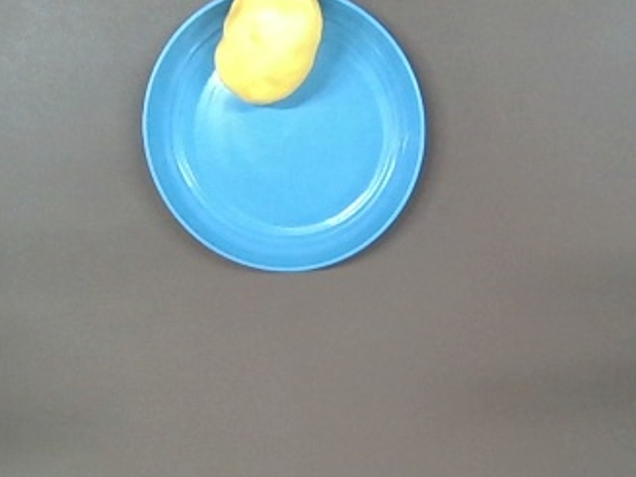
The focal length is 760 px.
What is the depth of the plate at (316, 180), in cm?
54.3
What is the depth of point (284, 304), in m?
0.583
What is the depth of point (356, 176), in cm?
55.1
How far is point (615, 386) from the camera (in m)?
0.597
